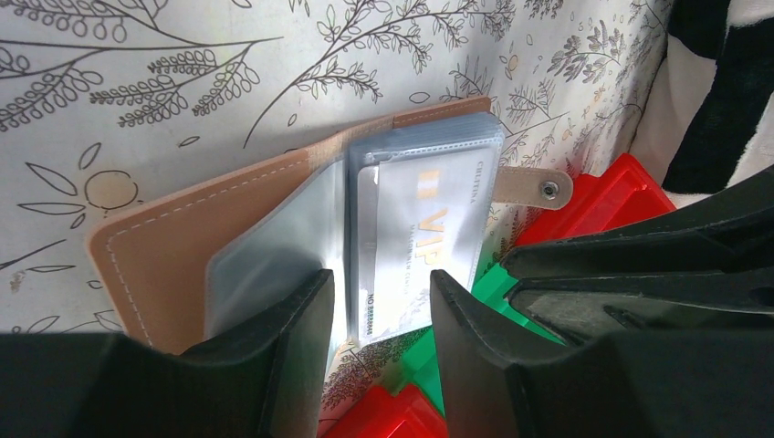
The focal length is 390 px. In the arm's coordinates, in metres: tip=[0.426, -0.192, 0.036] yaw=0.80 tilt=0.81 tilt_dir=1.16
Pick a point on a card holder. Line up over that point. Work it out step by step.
Card holder: pixel (154, 245)
Spot straight below the gripper: (377, 268)
Gap right in the image ≈ -0.066 m
Gap up in the image ≈ 0.046 m
Image right, in the arm's axes = (cos(yaw), sin(yaw)) = (cos(0.80), sin(0.80)) = (0.697, 0.717)
Image up, in the arm's axes = (-sin(yaw), cos(yaw)) = (-0.717, 0.697)
Move = gap right × image right + gap up × image up = -0.066 × (0.697, 0.717) + 0.046 × (-0.717, 0.697) = (-0.079, -0.015) m
Goal = tip + move = (0.426, -0.192) + (-0.079, -0.015) = (0.347, -0.207) m
Length of the move = √((-0.079)² + (-0.015)²) = 0.080 m
Lined up before the move (within 0.02 m)? 0.080 ≥ 0.02, so no
